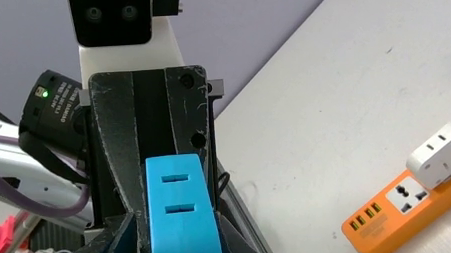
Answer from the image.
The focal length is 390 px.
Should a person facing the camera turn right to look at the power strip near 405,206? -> no
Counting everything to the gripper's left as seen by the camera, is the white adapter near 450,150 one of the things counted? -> no
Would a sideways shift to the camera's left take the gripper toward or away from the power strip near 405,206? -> away from
